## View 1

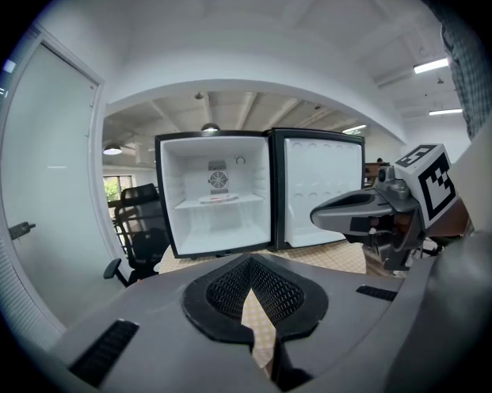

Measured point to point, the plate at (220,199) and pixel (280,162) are two hundred fifty-eight millimetres apart.
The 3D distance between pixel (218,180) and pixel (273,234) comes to three hundred seventy millimetres.
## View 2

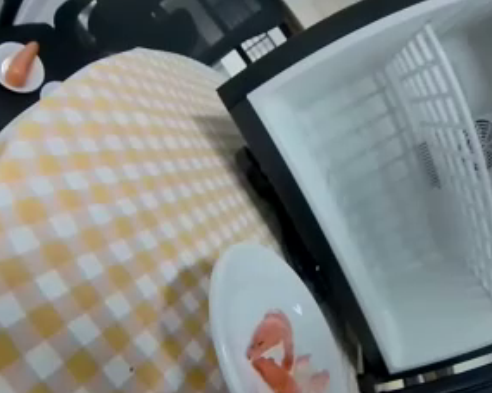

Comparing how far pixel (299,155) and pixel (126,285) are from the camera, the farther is pixel (299,155).
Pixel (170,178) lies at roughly one hundred eighty-two millimetres from the camera.
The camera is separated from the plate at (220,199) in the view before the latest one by four hundred fifty-four millimetres.
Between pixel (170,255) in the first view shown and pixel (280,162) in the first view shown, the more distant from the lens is pixel (170,255) in the first view shown.
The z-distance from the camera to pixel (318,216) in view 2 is two hundred forty-five millimetres.
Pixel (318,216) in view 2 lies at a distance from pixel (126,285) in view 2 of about one hundred eighty-six millimetres.
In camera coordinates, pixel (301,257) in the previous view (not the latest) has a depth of four hundred nineteen millimetres.
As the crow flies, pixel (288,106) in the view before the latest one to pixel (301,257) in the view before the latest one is four thousand one hundred seventy-eight millimetres.
